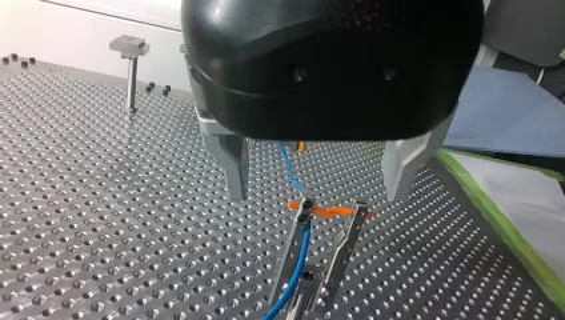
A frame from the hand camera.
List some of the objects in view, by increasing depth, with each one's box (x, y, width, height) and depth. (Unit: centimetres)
1. green tape: [437, 151, 128, 162]; 50.9 cm
2. blue cable: [279, 143, 25, 49]; 55.5 cm
3. silver metal post: [127, 57, 10, 56]; 60.8 cm
4. blue sheet: [444, 67, 121, 90]; 104.1 cm

